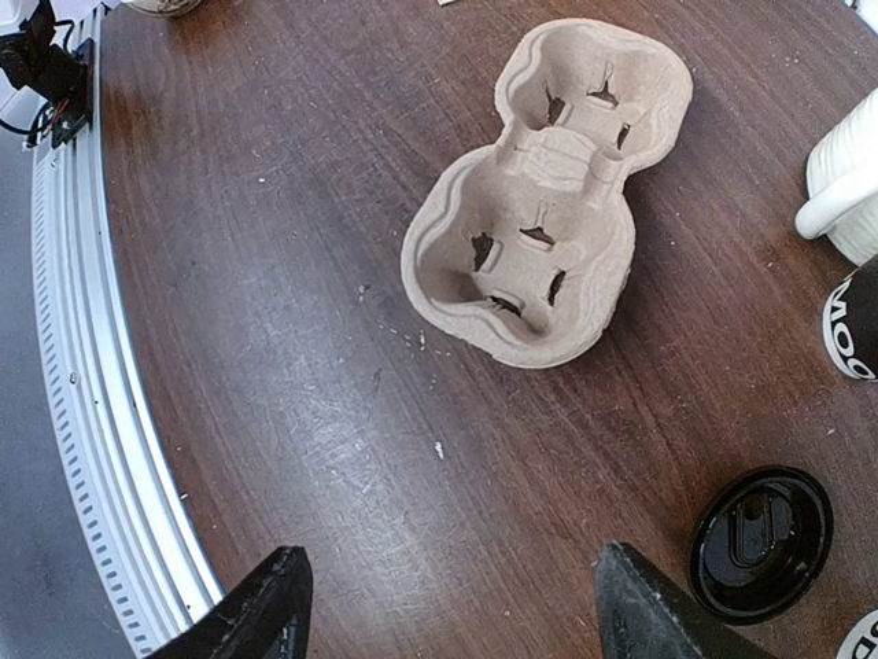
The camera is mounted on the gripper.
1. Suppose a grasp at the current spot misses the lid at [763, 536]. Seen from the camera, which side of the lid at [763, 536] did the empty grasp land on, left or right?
Left.
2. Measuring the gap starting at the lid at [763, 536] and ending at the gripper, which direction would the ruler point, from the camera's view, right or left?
Left.
